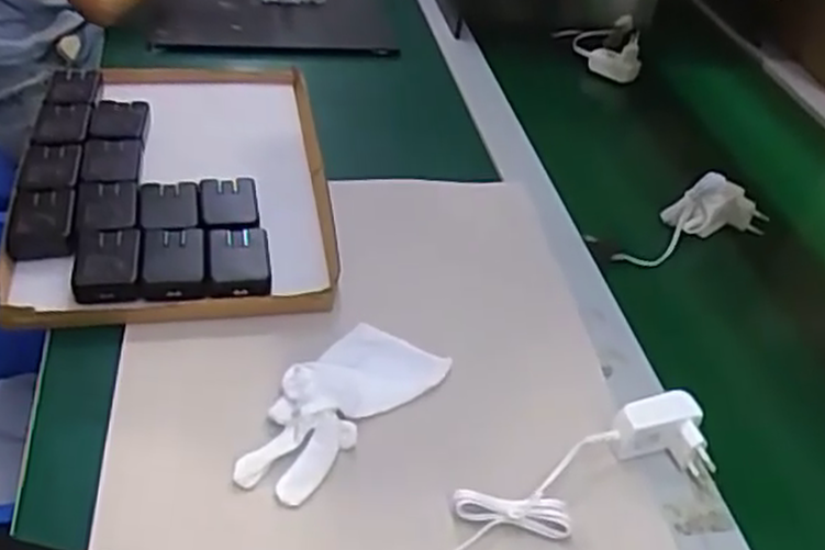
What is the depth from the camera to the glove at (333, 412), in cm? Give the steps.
Edges: (236, 485), (405, 341)
True size parallel to the image plane ≈ 15.4 cm
Size in the image = √((405 − 236)² + (485 − 341)²) = 222 px
Focal length ≈ 840 px
Depth = focal length × true size / size in the image = 840 × 15.4 / 222 = 58.3 cm
